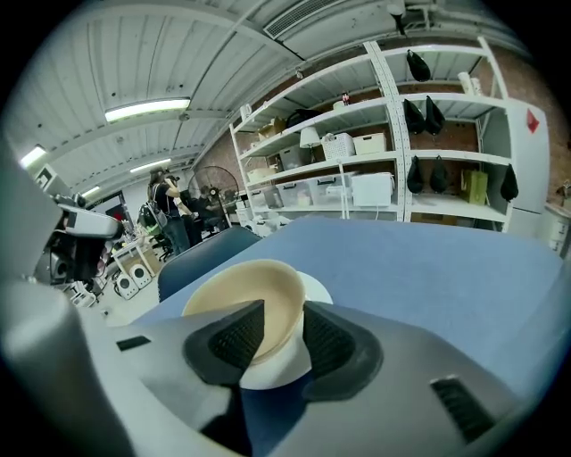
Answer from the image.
The segment joining the white saucer at 318,288 and the point at 283,219 has a length of 151 cm.
The photo places the white saucer at 318,288 at a depth of 15 cm.
The range from the camera to the point at 349,143 is 100 cm.
Looking at the point at 283,219 and the point at 240,137, what sits nearer the lens is the point at 283,219.
The depth at the point at 224,118 is 216 cm.
The distance from the camera to the point at 240,181 is 299 cm.
